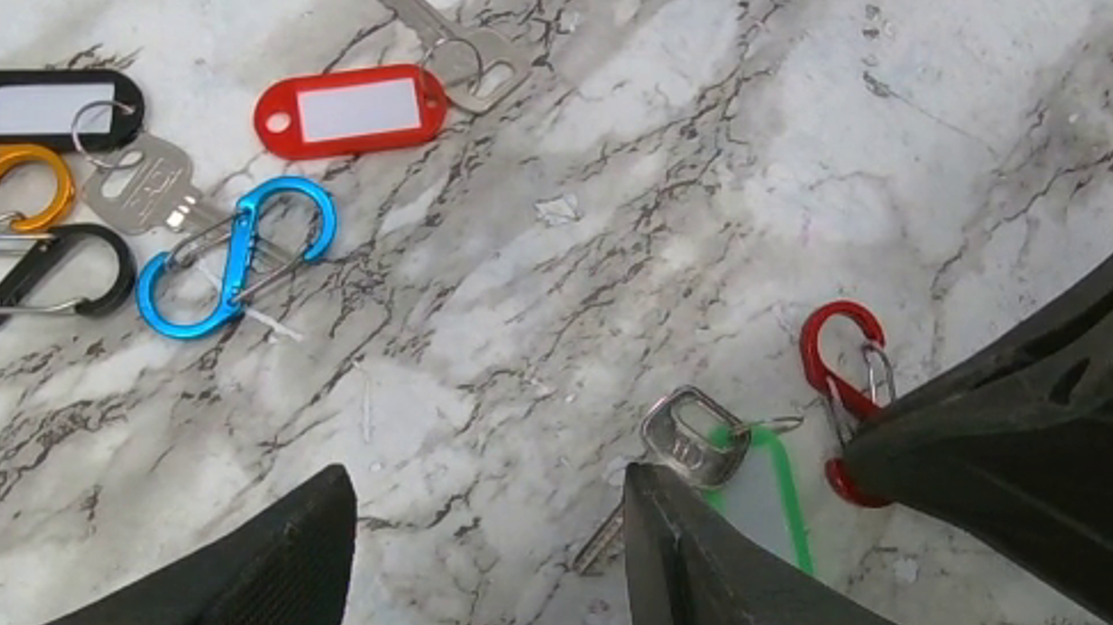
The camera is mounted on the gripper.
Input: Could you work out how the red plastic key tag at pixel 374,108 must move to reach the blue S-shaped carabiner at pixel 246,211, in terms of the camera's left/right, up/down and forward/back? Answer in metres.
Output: left: 0.028 / down: 0.029 / back: 0.015
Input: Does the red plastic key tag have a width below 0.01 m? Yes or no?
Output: No.
